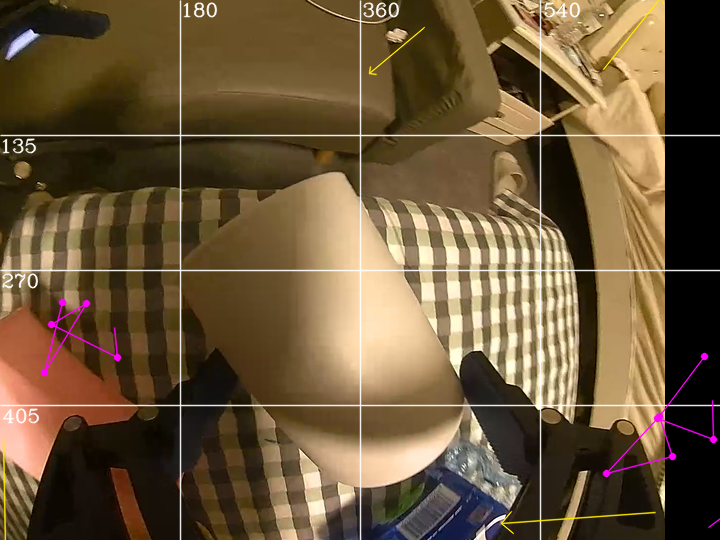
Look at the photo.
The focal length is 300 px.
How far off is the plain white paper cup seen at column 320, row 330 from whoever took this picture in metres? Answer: 0.073 m
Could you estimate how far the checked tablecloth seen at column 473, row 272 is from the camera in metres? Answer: 0.167 m
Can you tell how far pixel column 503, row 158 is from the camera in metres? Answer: 0.892 m
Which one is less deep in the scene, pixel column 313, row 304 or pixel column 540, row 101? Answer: Pixel column 313, row 304
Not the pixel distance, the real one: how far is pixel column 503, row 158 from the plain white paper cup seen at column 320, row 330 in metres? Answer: 1.098 m
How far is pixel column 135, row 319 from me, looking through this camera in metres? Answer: 0.114 m
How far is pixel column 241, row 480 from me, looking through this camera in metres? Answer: 0.118 m
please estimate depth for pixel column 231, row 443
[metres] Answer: 0.120 m
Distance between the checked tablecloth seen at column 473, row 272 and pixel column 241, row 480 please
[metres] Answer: 0.174 m
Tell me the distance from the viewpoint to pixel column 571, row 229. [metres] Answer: 0.964 m
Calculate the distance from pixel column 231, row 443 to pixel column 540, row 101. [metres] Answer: 1.155 m
